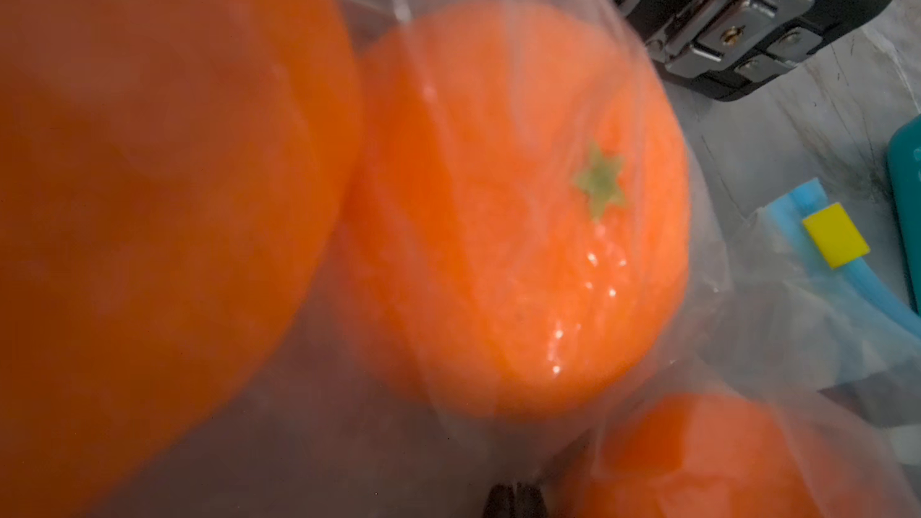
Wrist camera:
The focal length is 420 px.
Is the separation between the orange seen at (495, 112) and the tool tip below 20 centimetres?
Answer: yes
